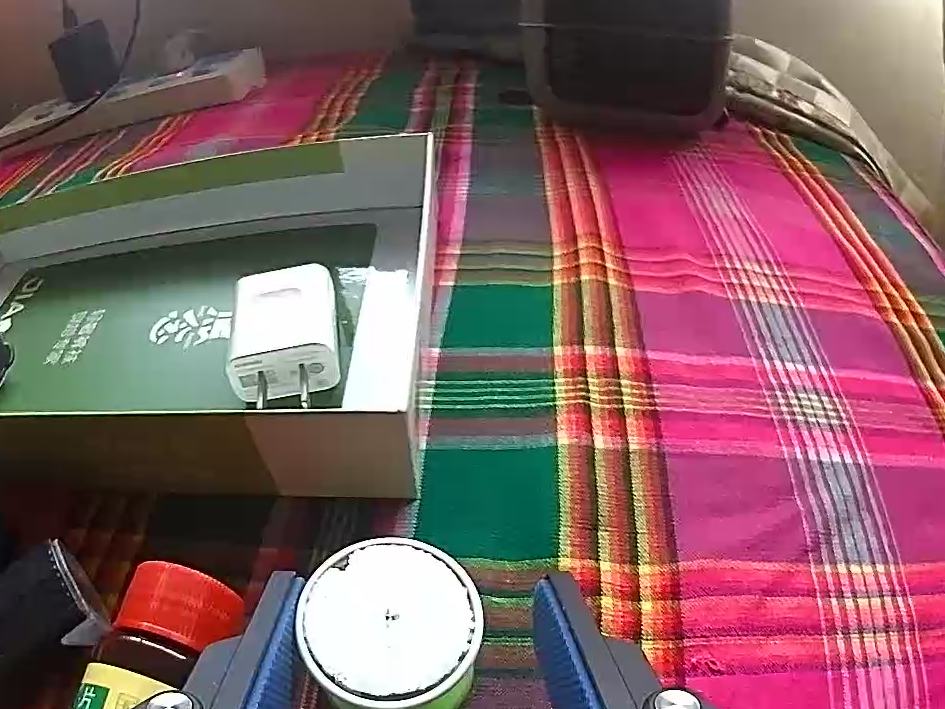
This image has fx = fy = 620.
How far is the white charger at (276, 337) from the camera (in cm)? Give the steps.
Physical size ≈ 3.2 cm
Endpoints: (230, 340), (338, 333)
Size in the image = sqrt((338 - 230)^2 + (340 - 333)^2) = 108 px
Distance = focal length * physical size / size in the image = 620 * 3.2 / 108 = 18.4 cm
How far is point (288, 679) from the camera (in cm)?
9.8
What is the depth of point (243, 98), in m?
0.40
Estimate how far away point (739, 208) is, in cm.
24.7
